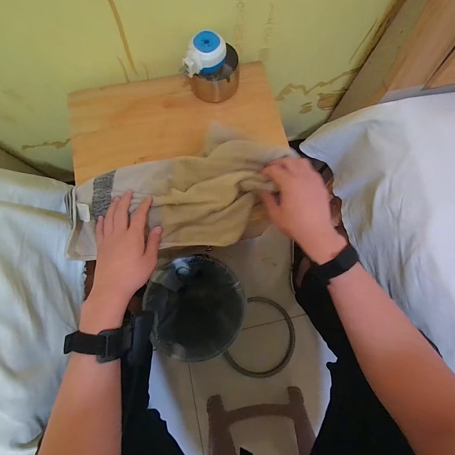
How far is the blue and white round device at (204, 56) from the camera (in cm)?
39.7
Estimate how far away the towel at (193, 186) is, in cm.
39.6
